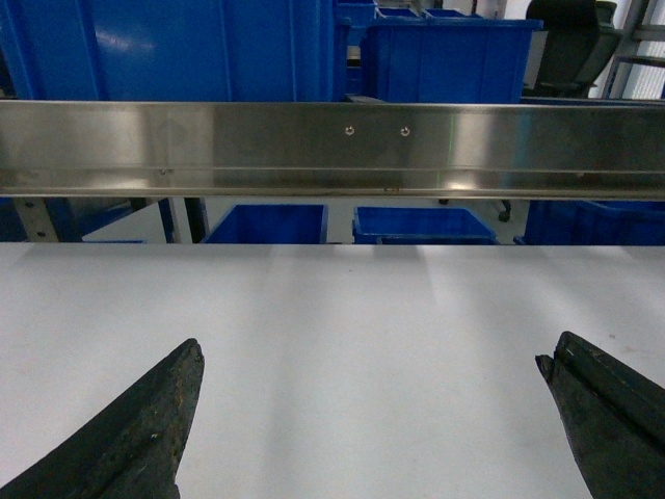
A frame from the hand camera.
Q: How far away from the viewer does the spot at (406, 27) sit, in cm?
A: 83.0 centimeters or so.
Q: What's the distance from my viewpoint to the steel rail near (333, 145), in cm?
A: It's 42.8 centimeters away.
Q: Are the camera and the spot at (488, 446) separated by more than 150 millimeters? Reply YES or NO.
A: YES.
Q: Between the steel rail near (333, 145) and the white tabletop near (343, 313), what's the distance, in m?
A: ~0.172 meters
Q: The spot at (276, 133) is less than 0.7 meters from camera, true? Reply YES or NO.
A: YES.
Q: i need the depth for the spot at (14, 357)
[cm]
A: Maybe 36.8 centimeters.
